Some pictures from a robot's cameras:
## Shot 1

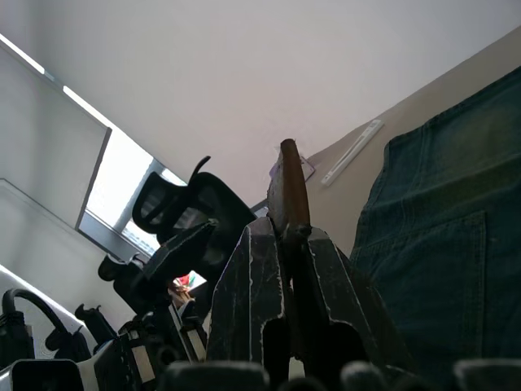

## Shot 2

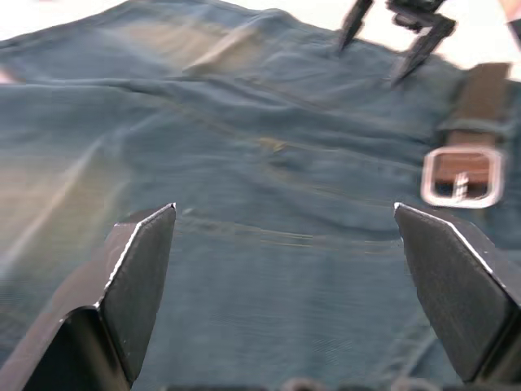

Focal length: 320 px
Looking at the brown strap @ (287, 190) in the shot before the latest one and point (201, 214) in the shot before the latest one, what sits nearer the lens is the brown strap @ (287, 190) in the shot before the latest one.
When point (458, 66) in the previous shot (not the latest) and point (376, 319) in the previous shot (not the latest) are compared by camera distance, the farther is point (458, 66) in the previous shot (not the latest).
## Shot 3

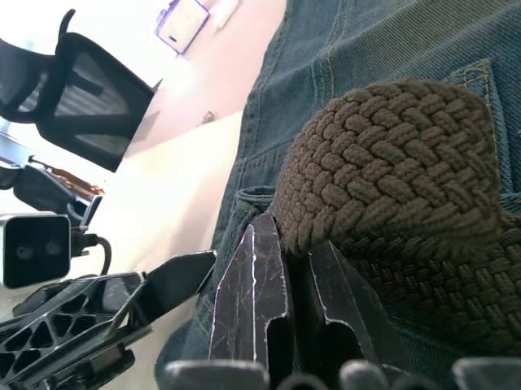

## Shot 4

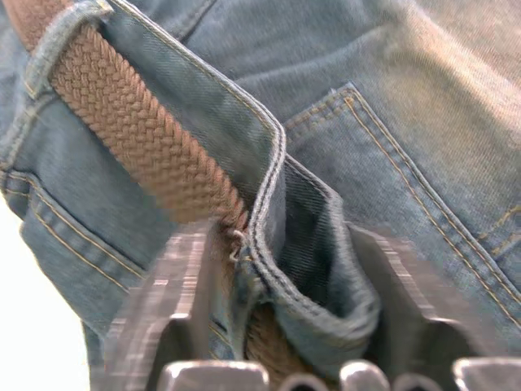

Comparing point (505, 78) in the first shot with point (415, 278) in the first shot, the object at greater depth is point (505, 78) in the first shot.
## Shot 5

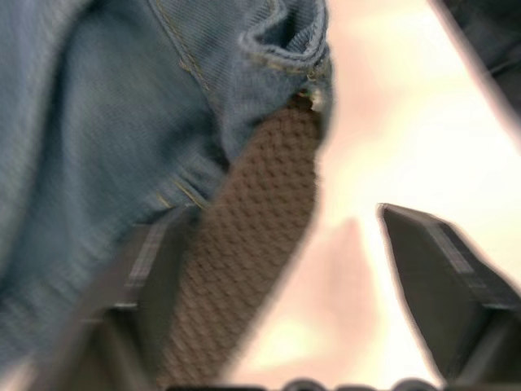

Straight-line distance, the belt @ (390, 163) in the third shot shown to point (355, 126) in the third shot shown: 1.1 cm.
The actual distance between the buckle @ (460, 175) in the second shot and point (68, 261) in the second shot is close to 26.5 cm.
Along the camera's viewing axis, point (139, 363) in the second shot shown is 7.2 cm out.
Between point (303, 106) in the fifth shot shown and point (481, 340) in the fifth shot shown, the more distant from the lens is point (303, 106) in the fifth shot shown.
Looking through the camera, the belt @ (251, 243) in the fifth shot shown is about 9.5 cm away.
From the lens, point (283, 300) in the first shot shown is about 6.0 cm away.
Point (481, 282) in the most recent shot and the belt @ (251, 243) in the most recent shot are 5.7 cm apart.
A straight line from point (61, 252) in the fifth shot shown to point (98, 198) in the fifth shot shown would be 2.1 cm long.
